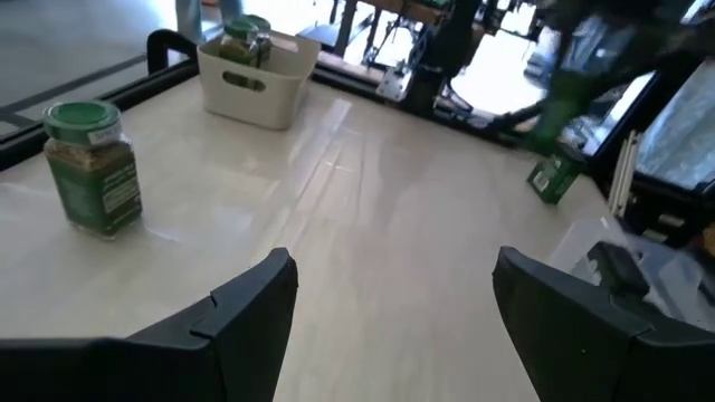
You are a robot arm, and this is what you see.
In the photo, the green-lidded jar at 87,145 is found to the left of the gripper.
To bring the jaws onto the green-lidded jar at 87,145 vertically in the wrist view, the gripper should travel 0.7 centimetres up.
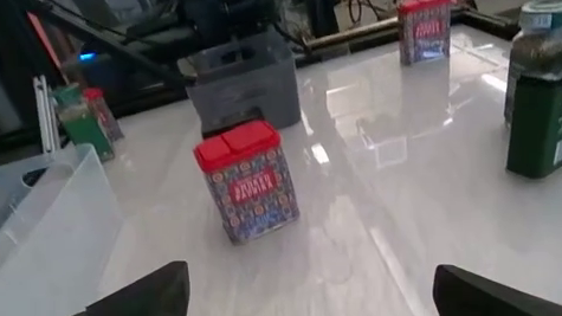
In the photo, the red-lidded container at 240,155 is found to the left of the gripper.
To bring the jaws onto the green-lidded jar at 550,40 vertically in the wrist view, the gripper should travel 7.9 centimetres up.
